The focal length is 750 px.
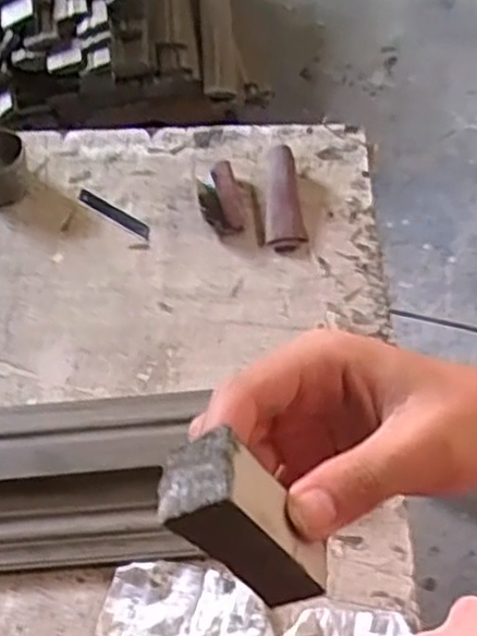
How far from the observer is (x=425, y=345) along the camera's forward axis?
5.851ft

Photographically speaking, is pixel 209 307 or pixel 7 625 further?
pixel 209 307

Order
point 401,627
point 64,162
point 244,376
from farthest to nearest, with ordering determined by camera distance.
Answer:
1. point 64,162
2. point 401,627
3. point 244,376

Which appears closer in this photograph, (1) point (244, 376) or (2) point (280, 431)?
(1) point (244, 376)

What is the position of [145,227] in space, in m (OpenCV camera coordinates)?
(-0.102, -0.099, 0.858)

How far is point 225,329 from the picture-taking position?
0.779 metres

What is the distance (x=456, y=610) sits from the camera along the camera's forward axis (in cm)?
56.2

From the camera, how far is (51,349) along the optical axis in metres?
0.776

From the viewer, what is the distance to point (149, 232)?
85.2 centimetres

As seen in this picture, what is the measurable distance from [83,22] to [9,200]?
1110mm

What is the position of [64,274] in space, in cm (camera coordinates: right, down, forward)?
(-18.5, -4.4, 82.7)

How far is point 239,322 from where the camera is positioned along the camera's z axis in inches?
30.78

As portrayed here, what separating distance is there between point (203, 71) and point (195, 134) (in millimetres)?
1123

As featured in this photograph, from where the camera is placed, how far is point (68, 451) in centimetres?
66.7

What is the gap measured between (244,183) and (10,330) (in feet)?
1.011

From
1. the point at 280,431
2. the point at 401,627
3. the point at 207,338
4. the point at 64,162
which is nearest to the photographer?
the point at 280,431

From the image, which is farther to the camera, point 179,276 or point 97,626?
point 179,276

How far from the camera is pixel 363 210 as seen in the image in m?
0.857

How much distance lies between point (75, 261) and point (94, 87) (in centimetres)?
116.1

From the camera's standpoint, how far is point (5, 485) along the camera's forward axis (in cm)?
66.5

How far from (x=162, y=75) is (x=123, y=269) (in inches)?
49.69

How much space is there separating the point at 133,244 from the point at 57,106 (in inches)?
48.40

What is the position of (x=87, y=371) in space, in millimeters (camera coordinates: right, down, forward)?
(-150, 55, 758)
